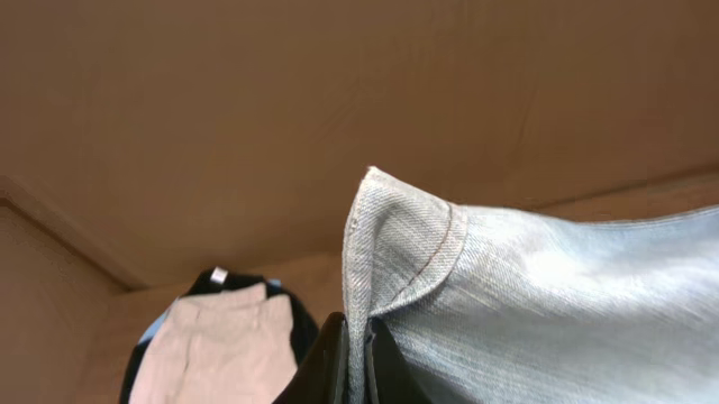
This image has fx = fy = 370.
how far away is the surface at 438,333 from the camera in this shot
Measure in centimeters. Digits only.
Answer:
12.4
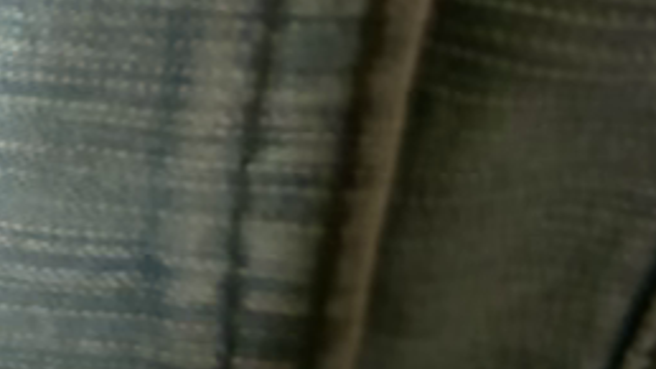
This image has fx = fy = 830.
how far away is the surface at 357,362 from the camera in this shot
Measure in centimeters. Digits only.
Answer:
8.0
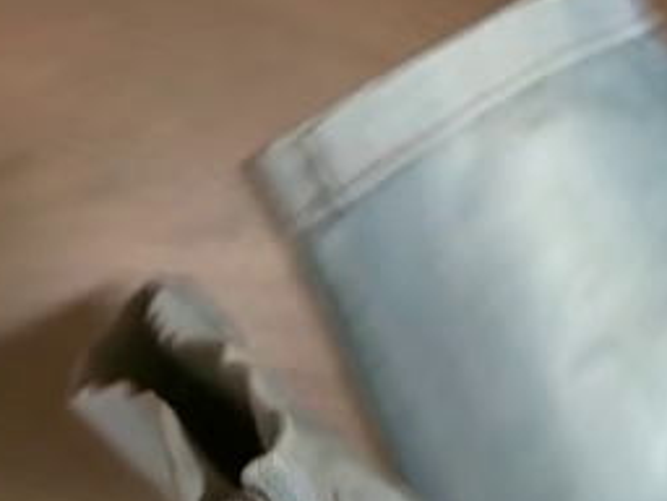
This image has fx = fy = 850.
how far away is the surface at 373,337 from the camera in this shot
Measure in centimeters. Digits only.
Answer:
35.6
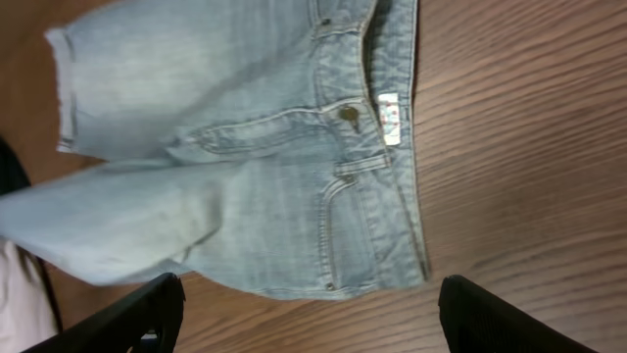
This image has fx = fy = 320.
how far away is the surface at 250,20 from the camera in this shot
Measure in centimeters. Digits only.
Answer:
35.9
